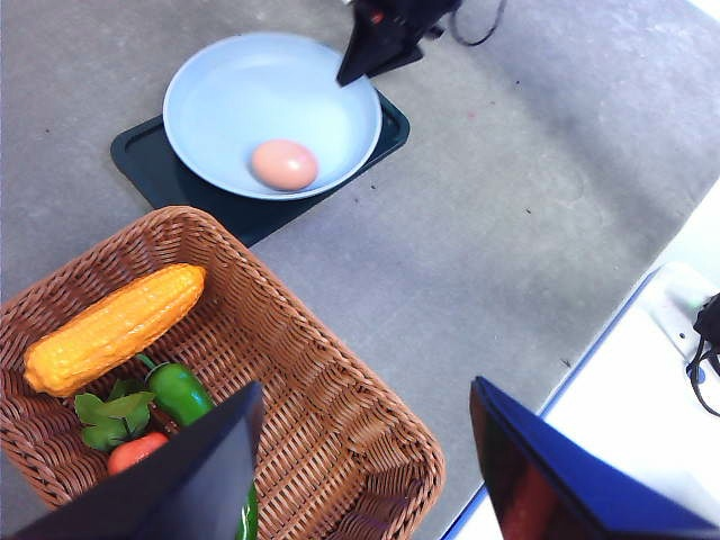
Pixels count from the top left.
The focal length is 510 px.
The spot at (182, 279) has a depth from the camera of 390 mm.
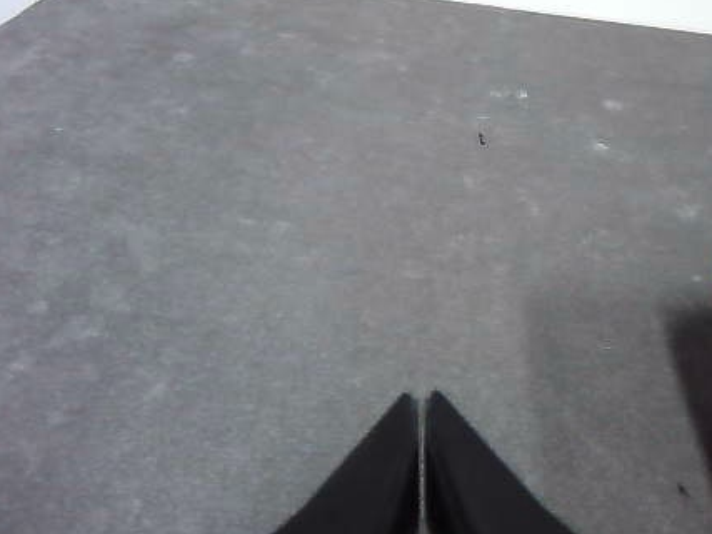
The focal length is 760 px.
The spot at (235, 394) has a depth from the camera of 290 mm.
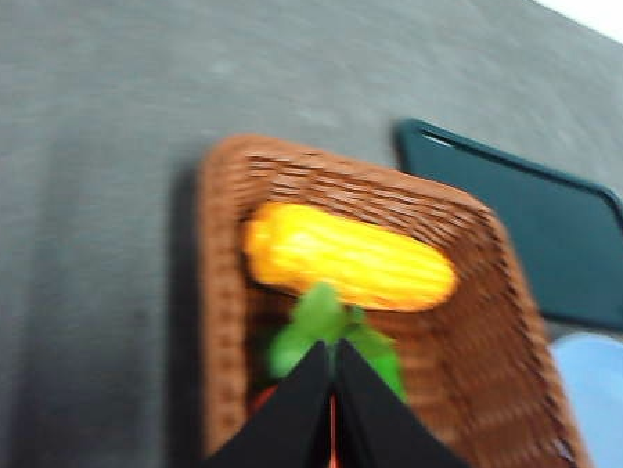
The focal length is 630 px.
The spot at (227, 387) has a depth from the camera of 240 mm.
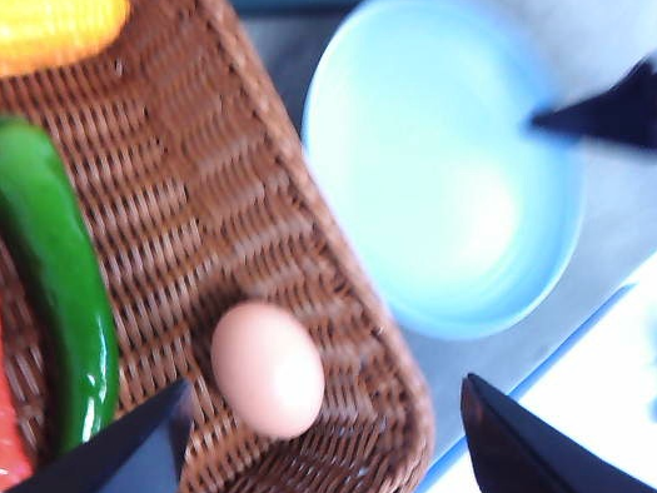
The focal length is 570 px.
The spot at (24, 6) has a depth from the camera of 213 mm.
